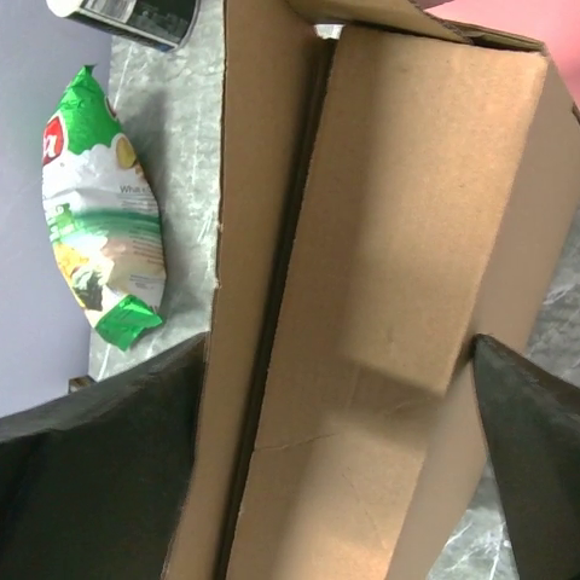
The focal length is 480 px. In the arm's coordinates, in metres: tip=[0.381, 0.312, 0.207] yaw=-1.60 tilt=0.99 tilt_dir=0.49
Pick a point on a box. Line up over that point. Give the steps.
Box: at (402, 190)
Where the gripper would land: (342, 346)
Offset right in the picture ≈ 0.024 m
Offset up in the picture ≈ 0.046 m
Picture right, in the arm's axes = (cos(yaw), sin(yaw)) = (cos(-1.60), sin(-1.60)) = (-0.029, -1.000)
Picture up, in the arm's axes = (-sin(yaw), cos(yaw)) = (1.000, -0.029)
Move = offset right × picture right + offset up × picture up = 0.024 × (-0.029, -1.000) + 0.046 × (1.000, -0.029) = (0.045, -0.025) m
New position = tip + move = (0.381, 0.312) + (0.045, -0.025) = (0.426, 0.287) m
Length of the move = √(0.045² + (-0.025)²) = 0.051 m
Lined up to begin with (within 0.02 m)? 0.051 ≥ 0.02, so no
